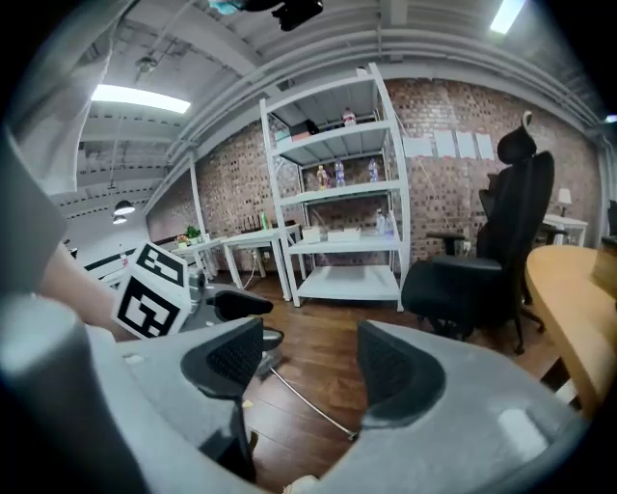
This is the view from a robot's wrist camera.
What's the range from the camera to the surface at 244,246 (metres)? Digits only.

1.53

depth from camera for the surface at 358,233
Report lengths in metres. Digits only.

1.06

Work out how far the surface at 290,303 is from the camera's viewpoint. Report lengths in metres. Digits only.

1.42

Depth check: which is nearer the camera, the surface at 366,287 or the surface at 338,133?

surface at 338,133

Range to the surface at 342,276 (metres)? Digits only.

1.46

